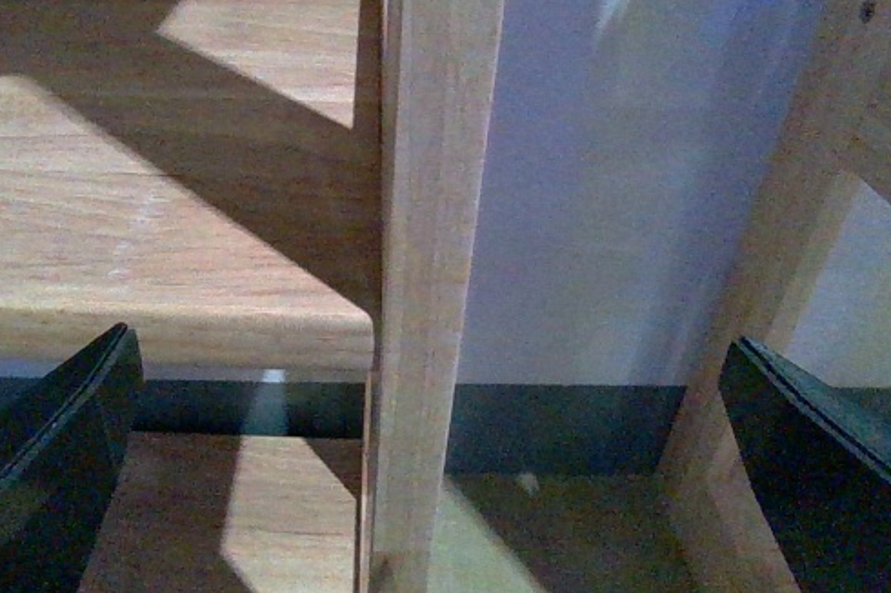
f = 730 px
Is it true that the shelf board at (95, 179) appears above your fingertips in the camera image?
Yes
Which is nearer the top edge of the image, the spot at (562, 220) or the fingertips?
The spot at (562, 220)
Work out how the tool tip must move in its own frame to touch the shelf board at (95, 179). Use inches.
left: 3.7 / down: 1.4 / forward: 4.9
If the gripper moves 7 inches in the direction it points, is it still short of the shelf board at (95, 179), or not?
No
